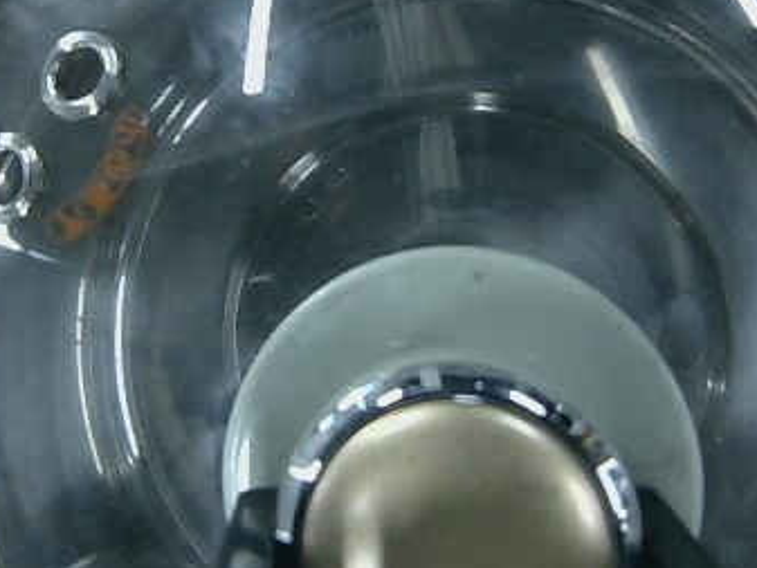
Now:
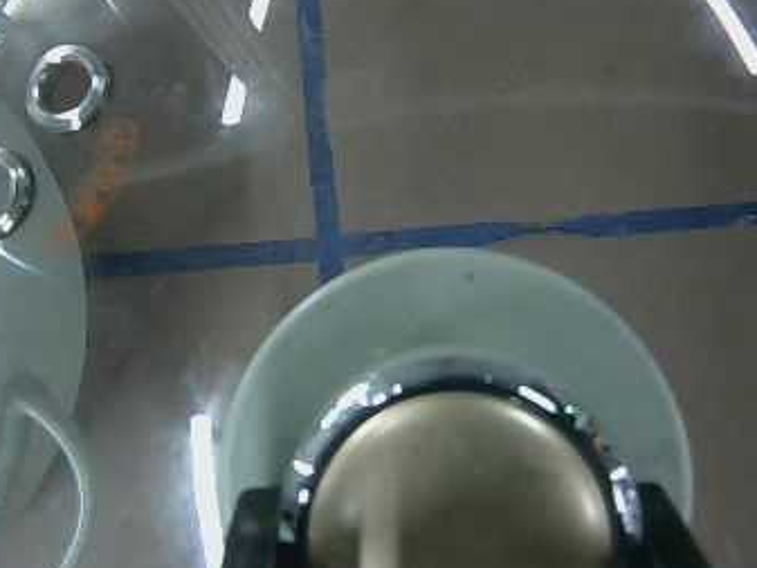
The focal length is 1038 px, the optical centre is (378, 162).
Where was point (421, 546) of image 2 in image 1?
moved
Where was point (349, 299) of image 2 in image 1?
moved
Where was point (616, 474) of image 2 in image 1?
moved
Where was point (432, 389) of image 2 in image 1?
moved
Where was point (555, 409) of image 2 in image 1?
moved
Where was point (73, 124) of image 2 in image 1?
moved
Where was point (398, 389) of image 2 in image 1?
moved
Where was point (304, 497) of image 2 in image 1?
moved
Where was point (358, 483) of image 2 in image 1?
moved
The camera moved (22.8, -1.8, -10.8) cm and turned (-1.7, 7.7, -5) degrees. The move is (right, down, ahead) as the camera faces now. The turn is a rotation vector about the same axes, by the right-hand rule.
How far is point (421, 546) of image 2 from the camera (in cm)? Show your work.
Same point in image 1: it moved, so can't triangulate
Estimated depth ≈ 13.3 cm
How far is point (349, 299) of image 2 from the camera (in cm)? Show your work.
Same point in image 1: it moved, so can't triangulate
Estimated depth ≈ 16.4 cm
